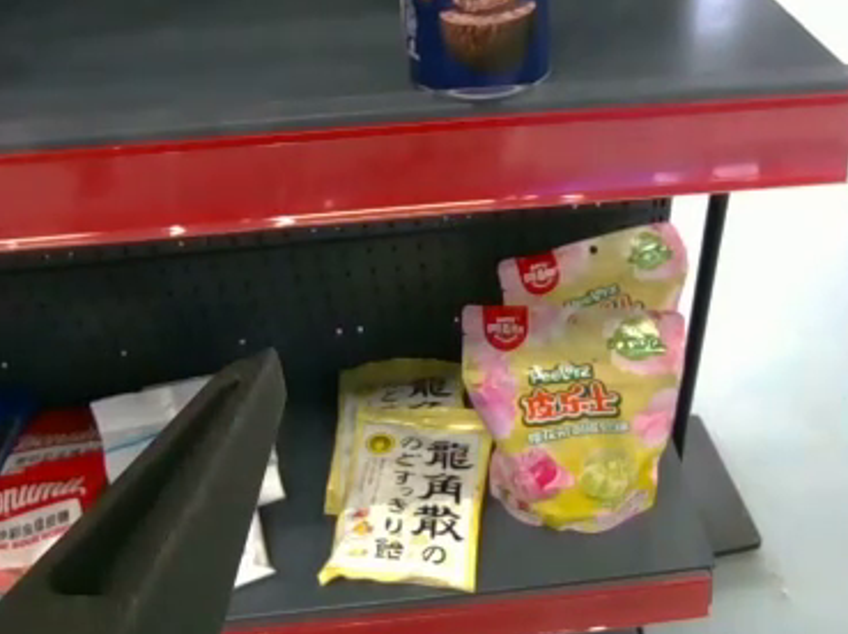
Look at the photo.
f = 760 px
Can I get the width of the yellow bag near (405, 540)? Measure in cm. Just the number.
12.3

From where this photo was taken, how far away is the yellow bag near (405, 540)? Measure in cm. Just the number.
65.0

The can near (476, 31) — depth? Measure in cm. Just the number.
31.1

